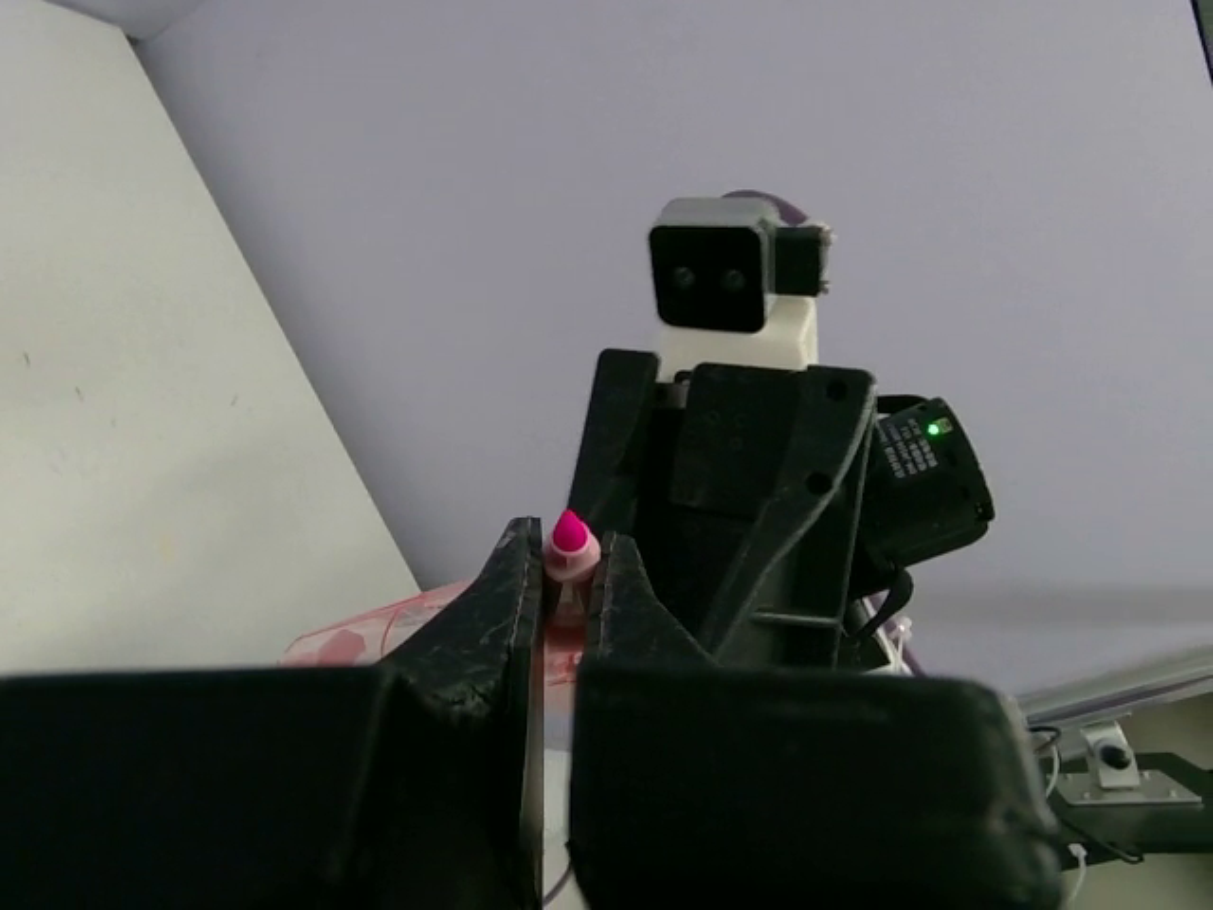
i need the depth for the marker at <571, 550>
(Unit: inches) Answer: It's about 5.0 inches away.
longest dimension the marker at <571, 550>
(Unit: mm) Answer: 19 millimetres end to end.
